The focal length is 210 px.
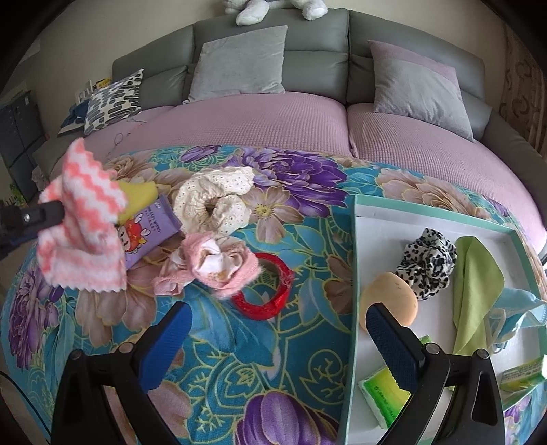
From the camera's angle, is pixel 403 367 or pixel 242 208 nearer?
pixel 403 367

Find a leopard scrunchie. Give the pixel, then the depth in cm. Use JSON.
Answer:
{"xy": [429, 260], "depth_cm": 13.6}

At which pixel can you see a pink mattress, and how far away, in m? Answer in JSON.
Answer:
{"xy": [256, 127], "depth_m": 0.408}

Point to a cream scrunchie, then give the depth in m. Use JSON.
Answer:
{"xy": [214, 202], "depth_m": 0.221}

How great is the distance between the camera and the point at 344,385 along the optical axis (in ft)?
0.406

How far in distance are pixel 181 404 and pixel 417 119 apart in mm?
823

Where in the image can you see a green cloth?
(475, 291)

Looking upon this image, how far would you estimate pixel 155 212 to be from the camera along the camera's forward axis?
0.205 meters

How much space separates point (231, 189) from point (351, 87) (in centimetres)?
80.4

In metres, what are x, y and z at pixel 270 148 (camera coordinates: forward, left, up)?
(0.342, 0.012, 0.162)

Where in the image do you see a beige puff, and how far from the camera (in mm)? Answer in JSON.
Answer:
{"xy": [390, 301], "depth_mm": 135}

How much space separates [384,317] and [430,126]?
692 mm

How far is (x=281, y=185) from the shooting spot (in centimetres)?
26.3

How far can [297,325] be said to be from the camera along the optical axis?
15.6cm

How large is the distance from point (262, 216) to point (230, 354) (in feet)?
0.478

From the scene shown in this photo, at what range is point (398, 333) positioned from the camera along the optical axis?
0.074m

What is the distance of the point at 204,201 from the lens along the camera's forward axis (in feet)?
0.722

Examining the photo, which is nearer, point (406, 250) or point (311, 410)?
point (311, 410)

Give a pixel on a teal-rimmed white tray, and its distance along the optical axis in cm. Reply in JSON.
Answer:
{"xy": [356, 260], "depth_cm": 16.2}

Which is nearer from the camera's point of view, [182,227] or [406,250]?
[406,250]

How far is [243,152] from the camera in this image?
0.329 metres

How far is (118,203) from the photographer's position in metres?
0.103

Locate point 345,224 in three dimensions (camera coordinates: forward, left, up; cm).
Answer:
(21.9, -7.3, 1.9)
